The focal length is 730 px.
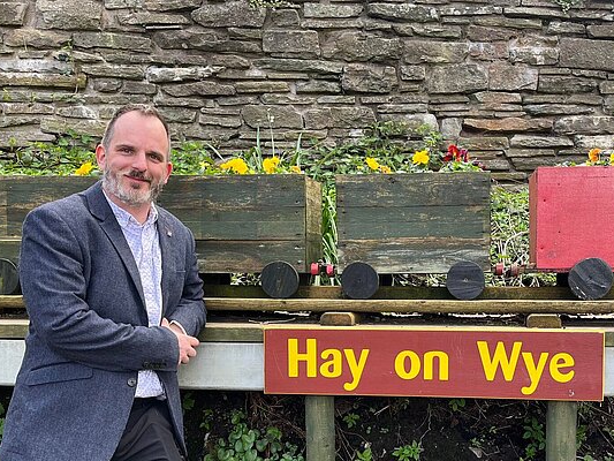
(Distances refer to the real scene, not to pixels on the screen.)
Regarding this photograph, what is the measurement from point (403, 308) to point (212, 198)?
0.80 metres

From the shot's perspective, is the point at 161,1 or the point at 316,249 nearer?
the point at 316,249

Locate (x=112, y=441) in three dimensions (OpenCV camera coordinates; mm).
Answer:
(-557, 605, 2066)

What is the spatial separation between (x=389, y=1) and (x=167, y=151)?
3.21 meters

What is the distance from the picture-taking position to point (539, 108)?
507 centimetres

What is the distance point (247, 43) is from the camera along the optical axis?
5017 millimetres

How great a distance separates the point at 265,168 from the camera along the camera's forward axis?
299 centimetres

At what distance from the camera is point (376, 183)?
2587 mm

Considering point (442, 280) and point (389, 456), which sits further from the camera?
point (442, 280)

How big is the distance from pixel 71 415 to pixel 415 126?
3.53 m

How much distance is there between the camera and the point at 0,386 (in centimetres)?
297

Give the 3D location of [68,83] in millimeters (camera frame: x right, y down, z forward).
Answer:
(-1642, -1011, 4967)

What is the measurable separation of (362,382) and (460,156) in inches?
73.1

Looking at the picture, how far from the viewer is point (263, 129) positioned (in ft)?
16.4

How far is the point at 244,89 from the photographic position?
5016 millimetres

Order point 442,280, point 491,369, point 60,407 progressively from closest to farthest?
point 60,407, point 491,369, point 442,280

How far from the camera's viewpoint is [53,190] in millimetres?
2710

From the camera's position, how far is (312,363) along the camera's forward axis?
8.27 feet

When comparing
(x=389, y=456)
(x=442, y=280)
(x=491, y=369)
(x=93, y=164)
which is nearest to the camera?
(x=491, y=369)

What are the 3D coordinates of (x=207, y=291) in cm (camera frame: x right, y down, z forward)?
(-39, 24, 282)

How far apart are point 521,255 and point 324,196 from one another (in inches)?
44.3

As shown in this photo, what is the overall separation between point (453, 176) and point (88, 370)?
1.38 meters

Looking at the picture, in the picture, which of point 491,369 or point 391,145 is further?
point 391,145
